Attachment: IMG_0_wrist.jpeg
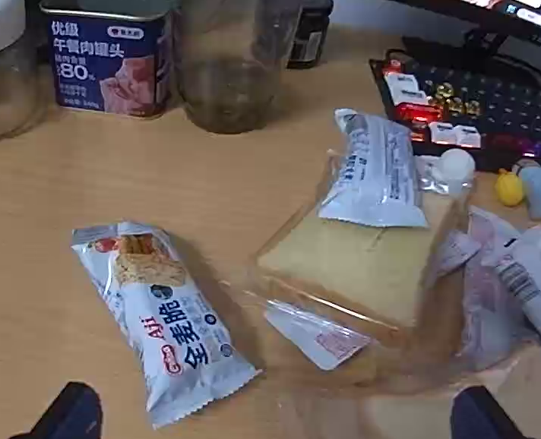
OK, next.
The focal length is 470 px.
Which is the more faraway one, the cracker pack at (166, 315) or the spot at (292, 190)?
spot at (292, 190)
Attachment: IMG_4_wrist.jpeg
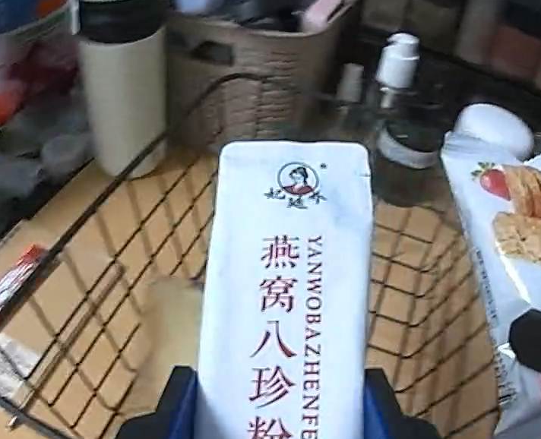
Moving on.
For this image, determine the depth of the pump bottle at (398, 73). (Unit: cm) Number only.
39.1
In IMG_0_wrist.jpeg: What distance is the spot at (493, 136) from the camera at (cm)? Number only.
36.2
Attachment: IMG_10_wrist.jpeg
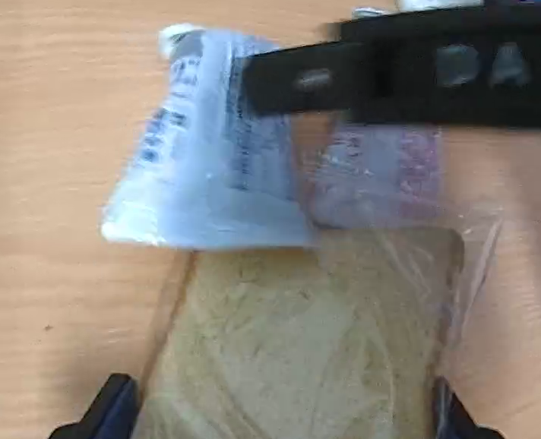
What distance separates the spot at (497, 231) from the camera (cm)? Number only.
20.4
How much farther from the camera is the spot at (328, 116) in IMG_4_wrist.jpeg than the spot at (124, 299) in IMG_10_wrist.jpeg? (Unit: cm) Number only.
31.3
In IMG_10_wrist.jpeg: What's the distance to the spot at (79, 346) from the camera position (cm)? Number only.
13.2
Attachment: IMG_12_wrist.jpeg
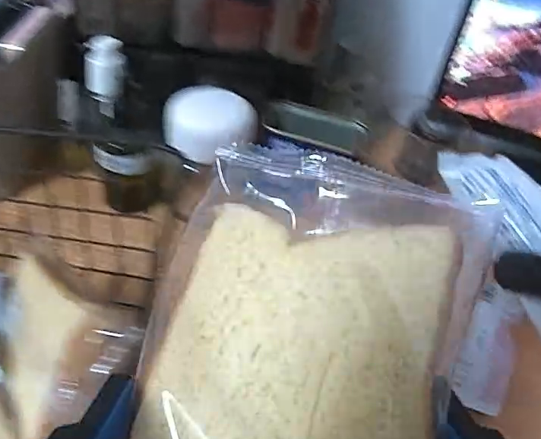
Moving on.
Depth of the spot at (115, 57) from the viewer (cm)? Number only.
36.3
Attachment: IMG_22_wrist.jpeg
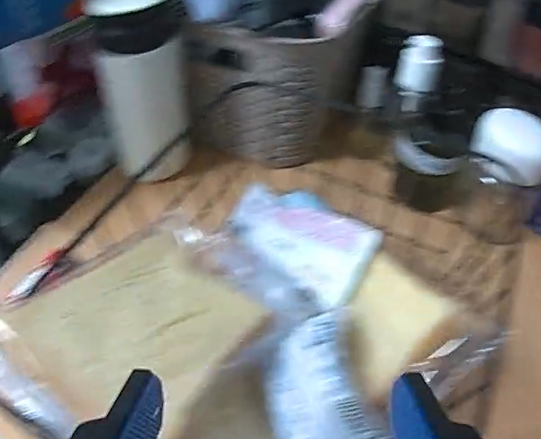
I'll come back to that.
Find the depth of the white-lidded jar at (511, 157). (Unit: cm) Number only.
32.7
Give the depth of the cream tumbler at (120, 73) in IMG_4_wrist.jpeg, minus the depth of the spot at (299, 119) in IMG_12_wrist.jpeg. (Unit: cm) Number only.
-9.4
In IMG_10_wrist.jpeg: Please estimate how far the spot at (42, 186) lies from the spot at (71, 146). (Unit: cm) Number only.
2.0
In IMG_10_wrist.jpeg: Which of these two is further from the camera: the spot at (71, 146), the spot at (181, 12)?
spot at (181, 12)
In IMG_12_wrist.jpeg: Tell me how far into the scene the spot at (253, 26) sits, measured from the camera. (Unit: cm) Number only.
39.3
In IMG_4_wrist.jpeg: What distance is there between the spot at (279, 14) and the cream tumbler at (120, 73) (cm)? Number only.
13.5
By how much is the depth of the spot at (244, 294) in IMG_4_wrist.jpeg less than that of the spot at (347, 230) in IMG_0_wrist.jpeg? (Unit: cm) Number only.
11.5
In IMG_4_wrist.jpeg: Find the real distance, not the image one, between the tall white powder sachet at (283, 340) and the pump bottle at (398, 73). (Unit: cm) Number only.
33.5
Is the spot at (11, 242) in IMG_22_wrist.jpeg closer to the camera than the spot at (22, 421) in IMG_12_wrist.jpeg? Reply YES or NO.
NO
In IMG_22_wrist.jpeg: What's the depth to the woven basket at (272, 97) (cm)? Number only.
38.1
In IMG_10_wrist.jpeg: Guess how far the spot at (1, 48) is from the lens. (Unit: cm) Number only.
17.2
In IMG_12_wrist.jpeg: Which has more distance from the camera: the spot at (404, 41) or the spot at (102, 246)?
spot at (404, 41)
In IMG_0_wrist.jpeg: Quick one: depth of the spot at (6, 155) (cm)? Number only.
29.5
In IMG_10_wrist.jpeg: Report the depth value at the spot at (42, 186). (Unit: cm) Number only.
15.1
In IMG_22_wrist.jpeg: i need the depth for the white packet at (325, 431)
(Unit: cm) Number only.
17.7
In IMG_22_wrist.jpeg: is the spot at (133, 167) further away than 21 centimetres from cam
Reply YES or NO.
YES
